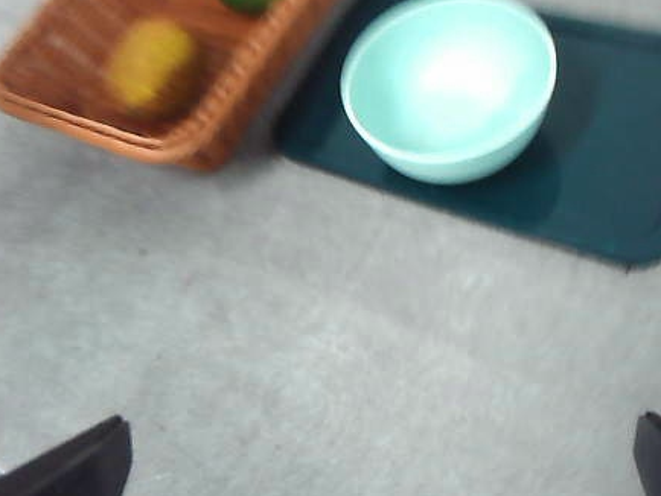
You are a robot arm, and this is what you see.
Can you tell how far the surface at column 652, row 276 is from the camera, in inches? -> 14.0 in.
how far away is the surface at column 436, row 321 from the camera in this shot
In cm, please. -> 37.9 cm.
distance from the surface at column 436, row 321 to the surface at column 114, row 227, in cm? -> 23.3 cm.
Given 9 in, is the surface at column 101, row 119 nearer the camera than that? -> No.
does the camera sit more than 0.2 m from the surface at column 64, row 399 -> Yes.
